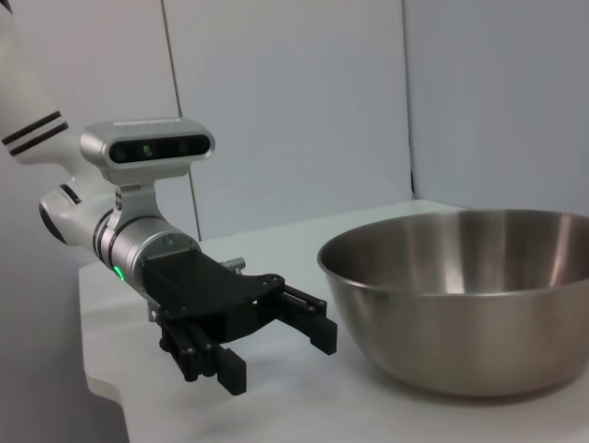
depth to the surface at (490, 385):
35.1cm
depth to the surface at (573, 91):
68.0cm
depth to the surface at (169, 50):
83.9cm
